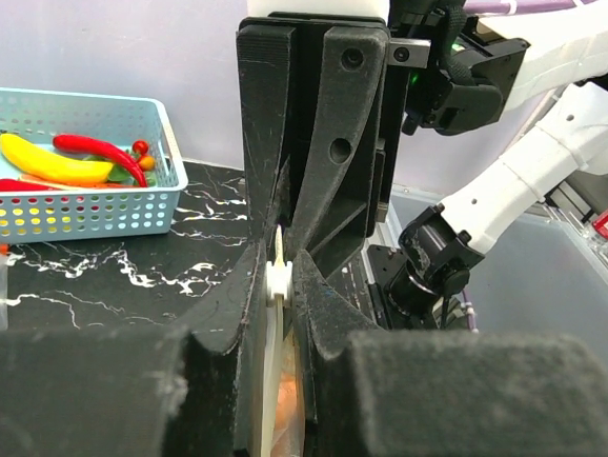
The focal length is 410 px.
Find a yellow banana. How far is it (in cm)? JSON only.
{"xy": [51, 166], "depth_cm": 52.0}
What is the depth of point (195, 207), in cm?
58.8
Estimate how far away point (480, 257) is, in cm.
46.0
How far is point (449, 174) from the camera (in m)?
0.79
